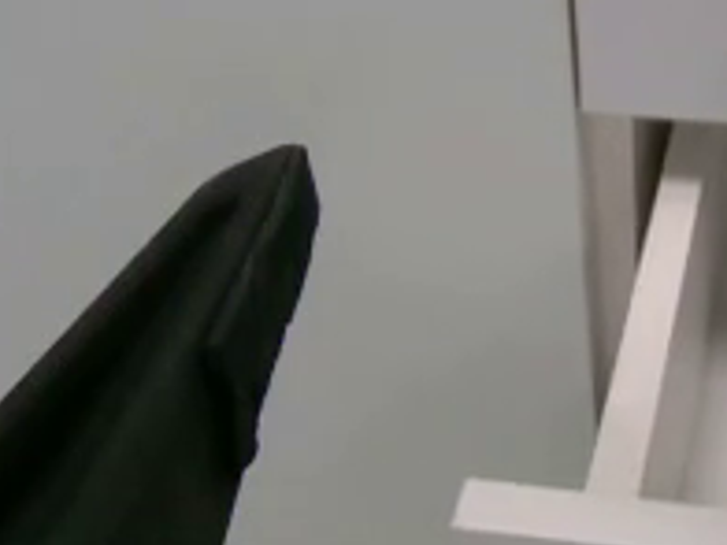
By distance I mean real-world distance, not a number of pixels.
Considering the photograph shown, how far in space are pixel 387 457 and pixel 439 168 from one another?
19.1 centimetres

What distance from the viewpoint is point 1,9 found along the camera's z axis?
0.521m

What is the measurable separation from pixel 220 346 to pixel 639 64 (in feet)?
1.177

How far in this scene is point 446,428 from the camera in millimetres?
607

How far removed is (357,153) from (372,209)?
0.093 feet

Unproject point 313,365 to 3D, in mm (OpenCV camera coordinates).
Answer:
(-20, 44, 605)

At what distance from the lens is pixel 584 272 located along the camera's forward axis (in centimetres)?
51.2

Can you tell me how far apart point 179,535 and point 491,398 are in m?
0.488

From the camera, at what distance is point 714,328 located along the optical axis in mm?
578

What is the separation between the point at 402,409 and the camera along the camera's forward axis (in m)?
0.606

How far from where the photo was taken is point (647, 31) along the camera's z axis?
0.429 metres

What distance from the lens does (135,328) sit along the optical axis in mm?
108

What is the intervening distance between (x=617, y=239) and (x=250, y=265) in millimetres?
401

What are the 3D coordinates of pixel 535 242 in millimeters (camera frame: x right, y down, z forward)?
(73, -12, 510)

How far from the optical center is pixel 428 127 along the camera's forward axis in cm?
49.0

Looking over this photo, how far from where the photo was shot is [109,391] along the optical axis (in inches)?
4.06

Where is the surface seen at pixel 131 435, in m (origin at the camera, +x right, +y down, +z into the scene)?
(-0.016, 0.012, 0.096)
